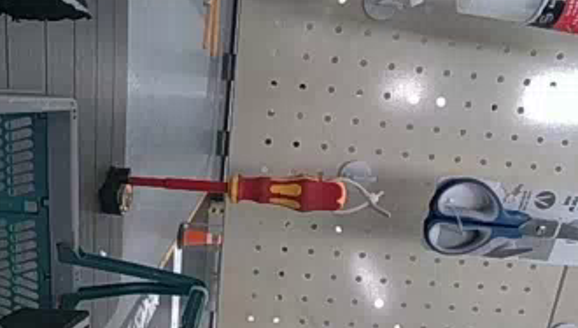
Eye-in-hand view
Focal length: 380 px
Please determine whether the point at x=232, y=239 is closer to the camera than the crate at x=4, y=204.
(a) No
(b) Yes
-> a
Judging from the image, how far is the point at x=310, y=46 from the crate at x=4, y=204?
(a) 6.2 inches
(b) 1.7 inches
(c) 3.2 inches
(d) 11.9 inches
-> d
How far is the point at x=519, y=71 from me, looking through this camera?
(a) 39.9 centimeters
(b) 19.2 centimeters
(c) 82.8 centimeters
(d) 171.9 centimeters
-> a
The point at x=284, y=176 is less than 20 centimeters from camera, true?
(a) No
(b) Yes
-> a
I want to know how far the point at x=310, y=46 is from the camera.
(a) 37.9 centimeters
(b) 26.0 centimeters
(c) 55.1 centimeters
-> a
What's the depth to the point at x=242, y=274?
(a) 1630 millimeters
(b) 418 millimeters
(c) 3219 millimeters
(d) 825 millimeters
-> b
